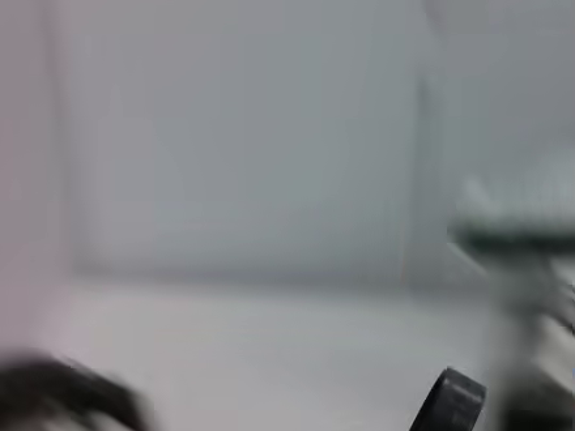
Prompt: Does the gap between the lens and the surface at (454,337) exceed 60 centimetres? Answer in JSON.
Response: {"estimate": true}

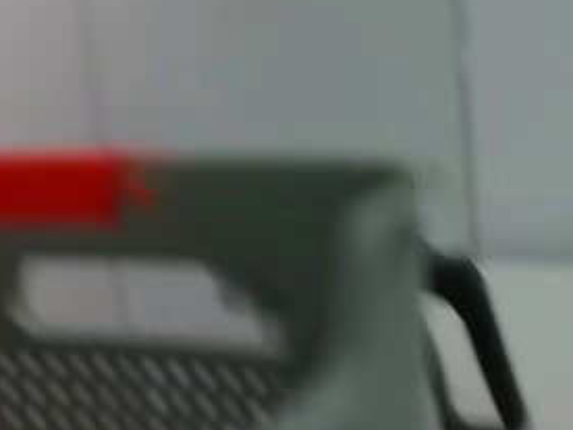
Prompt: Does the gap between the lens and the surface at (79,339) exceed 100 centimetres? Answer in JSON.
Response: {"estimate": false}

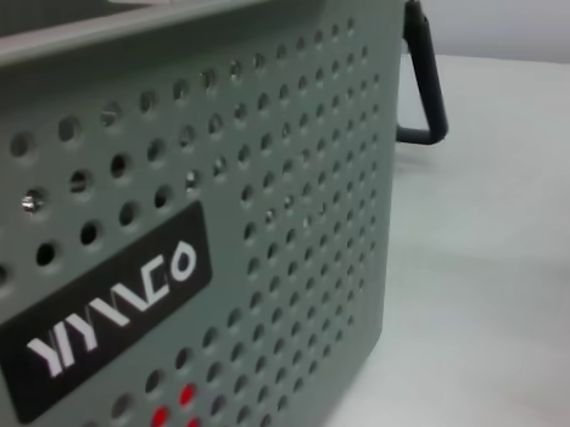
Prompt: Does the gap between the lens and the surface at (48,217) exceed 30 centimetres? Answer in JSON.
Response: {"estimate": false}

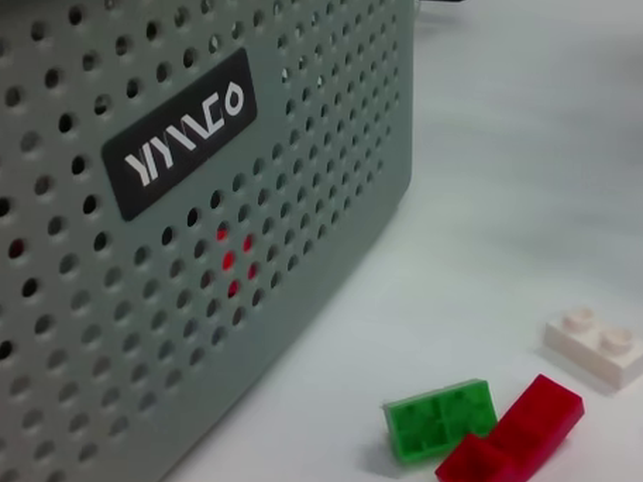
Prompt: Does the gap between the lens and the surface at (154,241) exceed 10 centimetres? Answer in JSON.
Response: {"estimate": true}

